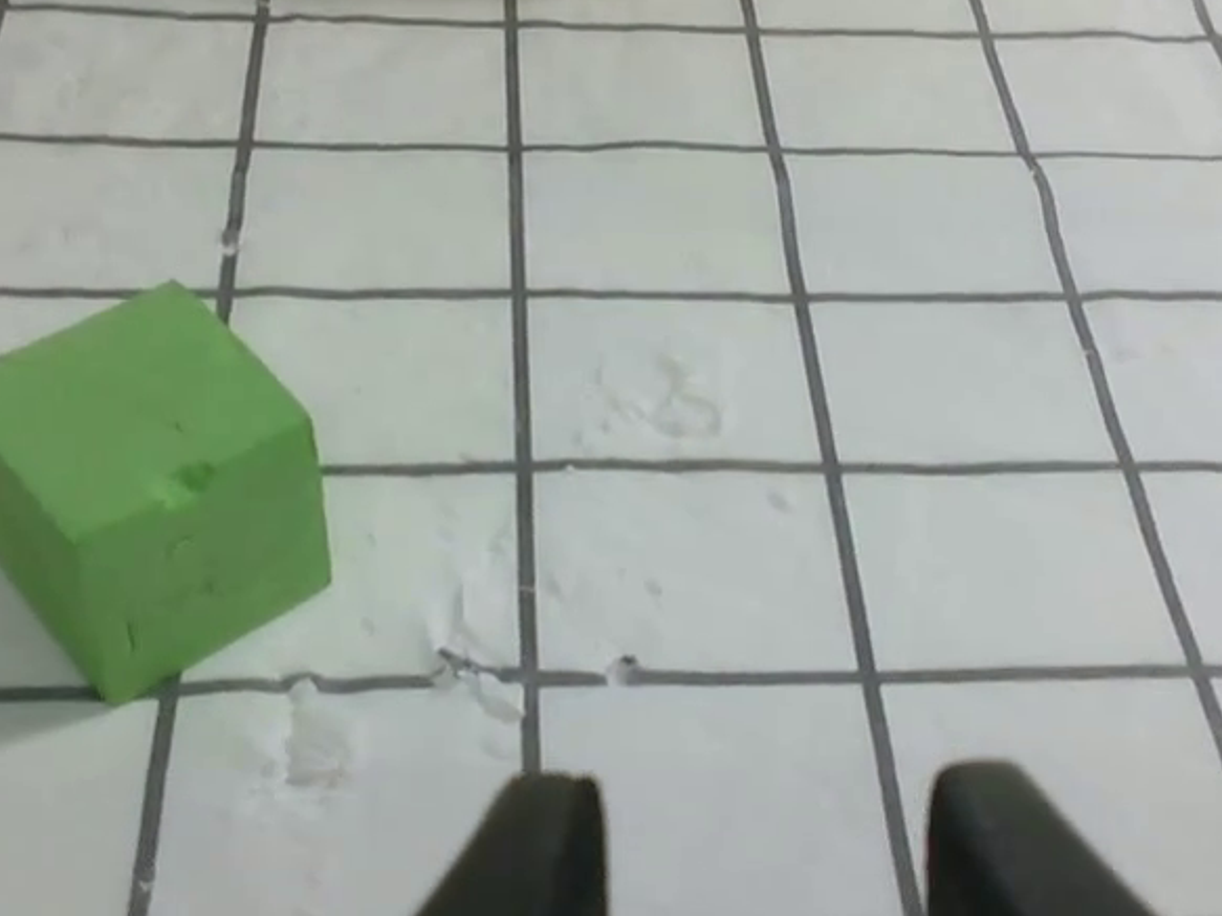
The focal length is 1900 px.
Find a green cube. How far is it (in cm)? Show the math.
Location: (143, 487)
Edges: (74, 324), (226, 644)
Size in pixels = sqrt((226 - 74)^2 + (644 - 324)^2) = 354 px
Actual size: about 4.7 cm
Distance from the camera = focal length * actual size / size in pixels = 1900 * 4.7 / 354 = 25.2 cm
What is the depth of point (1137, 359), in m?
0.314
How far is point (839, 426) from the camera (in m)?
0.298
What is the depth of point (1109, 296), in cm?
32.4
